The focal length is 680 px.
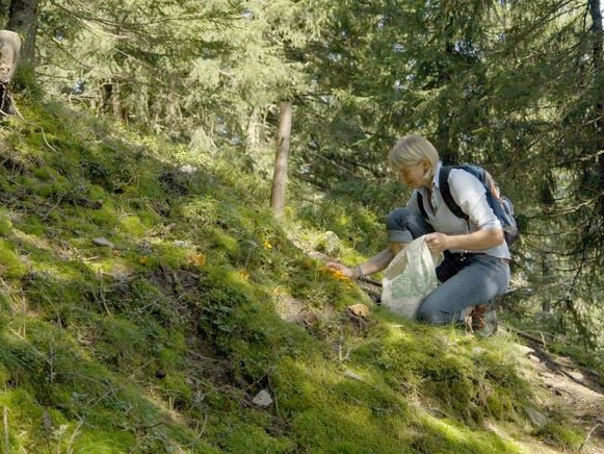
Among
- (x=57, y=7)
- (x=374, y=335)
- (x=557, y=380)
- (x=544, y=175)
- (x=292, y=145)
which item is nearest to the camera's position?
(x=374, y=335)

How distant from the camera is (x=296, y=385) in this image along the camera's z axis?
4172 mm

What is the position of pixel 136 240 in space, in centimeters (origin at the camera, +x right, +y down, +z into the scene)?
(-126, 10, 512)

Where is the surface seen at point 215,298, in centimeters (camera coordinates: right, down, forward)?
(-59, 48, 458)

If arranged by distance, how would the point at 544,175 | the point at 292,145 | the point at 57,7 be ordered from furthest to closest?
1. the point at 292,145
2. the point at 544,175
3. the point at 57,7

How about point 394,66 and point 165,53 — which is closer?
point 165,53

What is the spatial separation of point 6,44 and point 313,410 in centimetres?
403

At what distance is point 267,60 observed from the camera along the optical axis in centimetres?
1363

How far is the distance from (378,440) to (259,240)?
95.8 inches

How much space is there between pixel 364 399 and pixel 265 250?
1825 millimetres

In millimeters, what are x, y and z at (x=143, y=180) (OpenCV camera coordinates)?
(-1464, -428, 6236)

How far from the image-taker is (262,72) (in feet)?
43.2

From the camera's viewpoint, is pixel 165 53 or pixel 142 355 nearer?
pixel 142 355

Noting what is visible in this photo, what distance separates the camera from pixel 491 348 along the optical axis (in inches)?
216

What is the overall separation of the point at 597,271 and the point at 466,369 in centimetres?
844

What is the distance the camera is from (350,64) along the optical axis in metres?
16.7

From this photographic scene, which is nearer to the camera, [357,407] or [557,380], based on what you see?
[357,407]

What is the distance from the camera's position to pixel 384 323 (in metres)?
5.37

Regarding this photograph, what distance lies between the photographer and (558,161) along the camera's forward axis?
10.7 metres

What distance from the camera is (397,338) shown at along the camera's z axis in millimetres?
5159

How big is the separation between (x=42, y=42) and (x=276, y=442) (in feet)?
31.7

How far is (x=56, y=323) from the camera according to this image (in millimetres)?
3608

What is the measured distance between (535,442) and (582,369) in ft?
8.06
